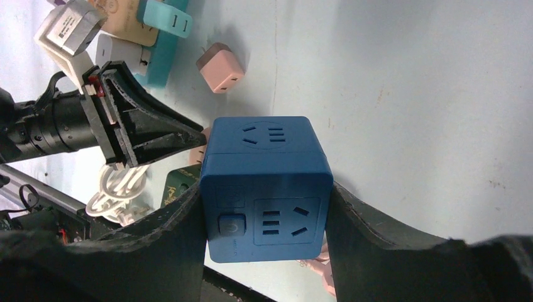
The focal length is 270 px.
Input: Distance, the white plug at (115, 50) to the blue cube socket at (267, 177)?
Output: roughly 30.3 cm
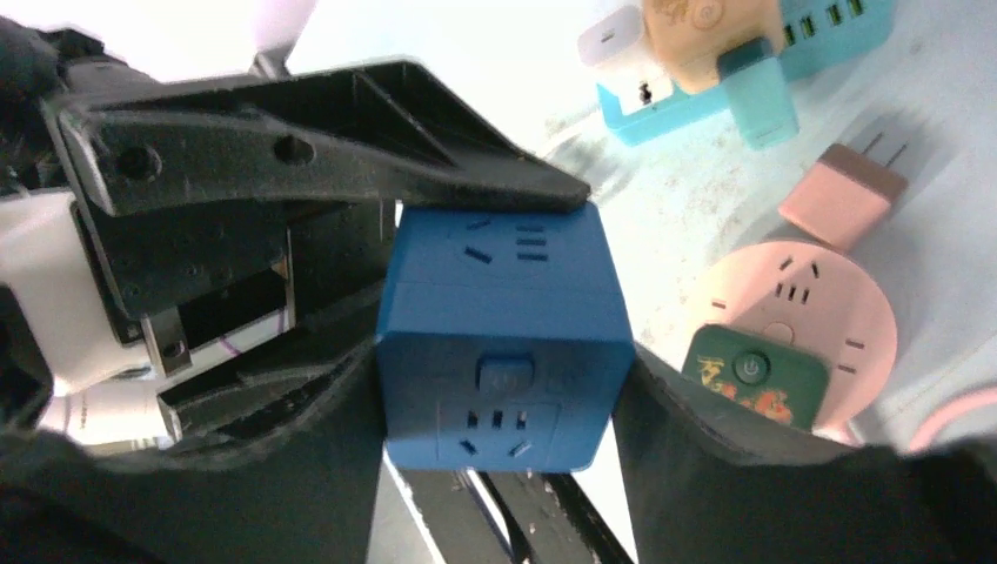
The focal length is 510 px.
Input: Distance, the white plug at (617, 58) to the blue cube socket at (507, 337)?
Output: roughly 24.0 cm
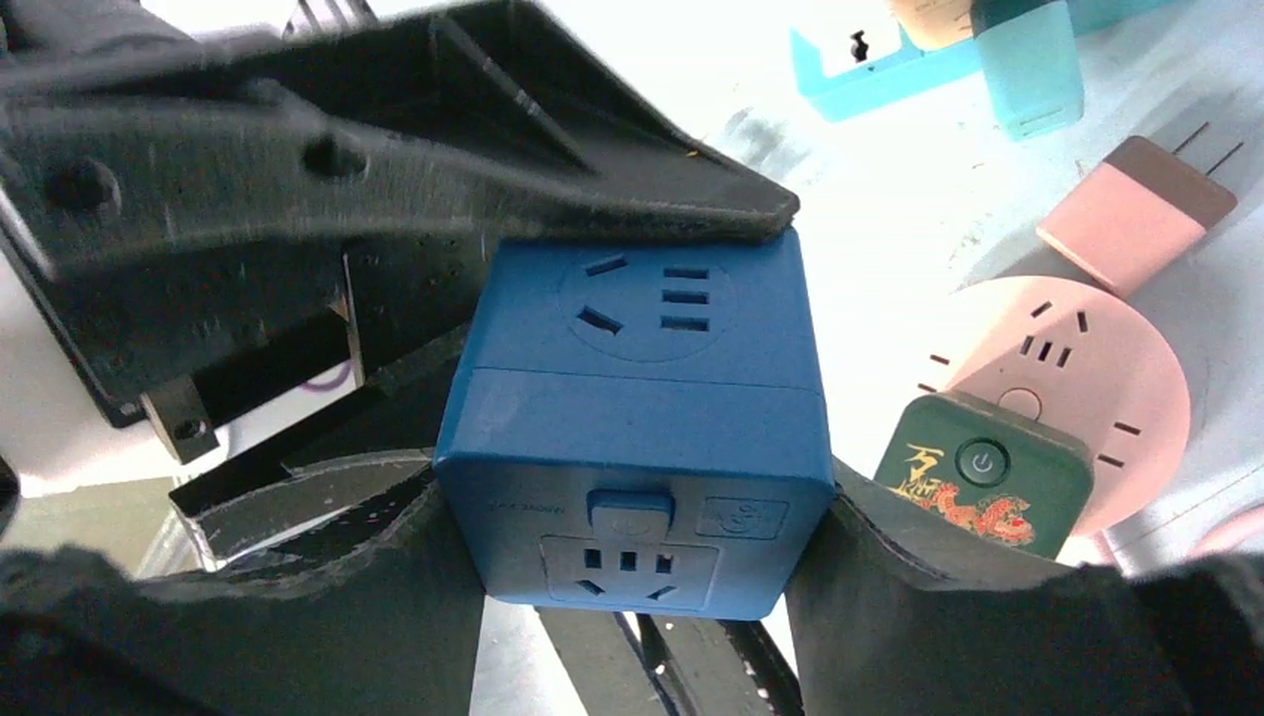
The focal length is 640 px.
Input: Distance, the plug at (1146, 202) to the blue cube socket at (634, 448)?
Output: roughly 23.2 cm
